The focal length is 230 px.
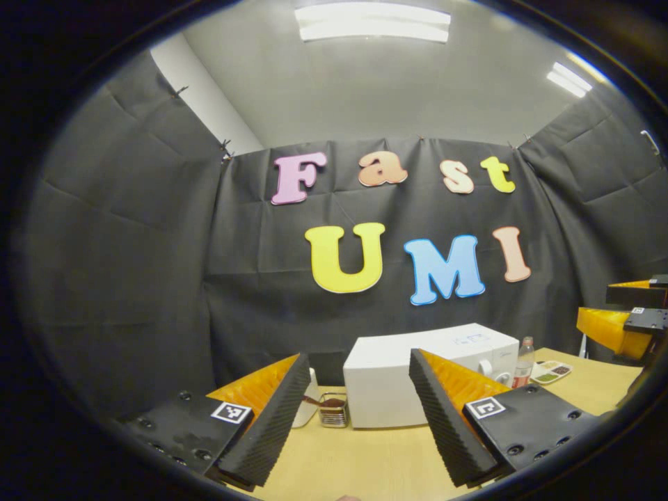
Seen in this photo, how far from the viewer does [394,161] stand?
112.2 cm

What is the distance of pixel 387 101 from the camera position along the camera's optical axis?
1.912 metres

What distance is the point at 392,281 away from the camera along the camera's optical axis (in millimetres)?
913

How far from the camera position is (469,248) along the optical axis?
2.981 ft

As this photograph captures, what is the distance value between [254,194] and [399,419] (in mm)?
1221

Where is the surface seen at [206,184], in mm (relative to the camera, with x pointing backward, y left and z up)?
(-987, 682, 391)

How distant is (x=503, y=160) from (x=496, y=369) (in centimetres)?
145.9

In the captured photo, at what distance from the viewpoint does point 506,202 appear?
0.959 metres

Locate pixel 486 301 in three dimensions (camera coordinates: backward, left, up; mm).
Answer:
(-820, -697, -269)

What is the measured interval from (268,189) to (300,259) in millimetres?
477

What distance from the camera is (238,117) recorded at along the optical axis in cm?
203.5

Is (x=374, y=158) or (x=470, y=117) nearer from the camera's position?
(x=374, y=158)

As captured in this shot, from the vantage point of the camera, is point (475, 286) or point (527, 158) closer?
point (475, 286)

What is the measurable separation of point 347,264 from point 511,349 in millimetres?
732

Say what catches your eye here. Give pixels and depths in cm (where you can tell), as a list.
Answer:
- small wire rack [332, 409]
- microwave [383, 390]: 40.3 cm

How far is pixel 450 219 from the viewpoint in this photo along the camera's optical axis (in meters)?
0.967

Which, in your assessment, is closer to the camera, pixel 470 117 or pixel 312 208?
pixel 312 208

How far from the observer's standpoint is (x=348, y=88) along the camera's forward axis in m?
1.790
